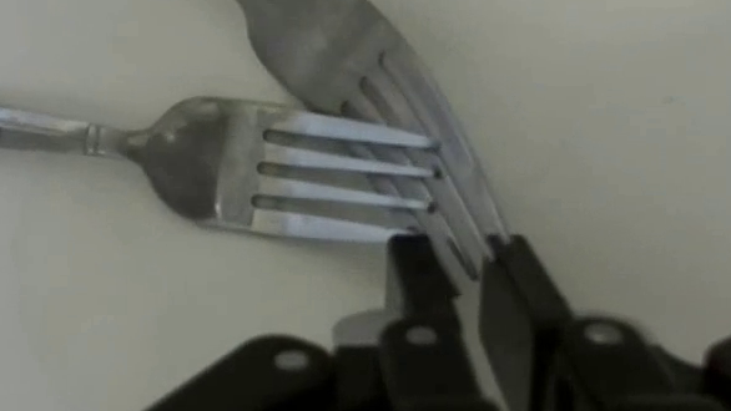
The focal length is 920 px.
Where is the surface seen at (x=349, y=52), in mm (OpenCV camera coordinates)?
(-3, -32, 190)

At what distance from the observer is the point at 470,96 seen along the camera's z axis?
19.4 centimetres

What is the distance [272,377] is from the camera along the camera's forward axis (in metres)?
0.115

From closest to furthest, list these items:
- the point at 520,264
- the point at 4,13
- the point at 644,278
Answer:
the point at 520,264, the point at 644,278, the point at 4,13

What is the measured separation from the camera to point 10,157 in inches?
8.08

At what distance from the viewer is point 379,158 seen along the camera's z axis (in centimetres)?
19.0

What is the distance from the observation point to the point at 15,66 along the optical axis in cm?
20.6

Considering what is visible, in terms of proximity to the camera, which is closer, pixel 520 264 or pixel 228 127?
pixel 520 264

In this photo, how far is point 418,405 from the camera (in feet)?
0.344

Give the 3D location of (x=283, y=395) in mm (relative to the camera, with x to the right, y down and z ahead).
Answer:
(-10, 23, 112)

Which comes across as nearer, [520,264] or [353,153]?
[520,264]

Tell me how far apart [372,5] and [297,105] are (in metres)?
0.026

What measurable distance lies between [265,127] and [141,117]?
3.1 cm

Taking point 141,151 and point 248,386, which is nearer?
point 248,386

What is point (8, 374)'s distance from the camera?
0.668ft

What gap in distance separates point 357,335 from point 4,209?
0.087 metres

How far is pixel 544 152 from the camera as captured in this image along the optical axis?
0.190 meters

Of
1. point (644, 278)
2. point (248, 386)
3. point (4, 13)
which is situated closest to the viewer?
point (248, 386)

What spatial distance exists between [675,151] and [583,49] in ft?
0.090

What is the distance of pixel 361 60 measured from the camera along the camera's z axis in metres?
0.190

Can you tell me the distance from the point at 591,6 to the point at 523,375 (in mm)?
86

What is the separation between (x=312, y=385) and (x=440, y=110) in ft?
0.288

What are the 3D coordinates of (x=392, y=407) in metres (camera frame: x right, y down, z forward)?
(0.003, 0.023, 0.107)
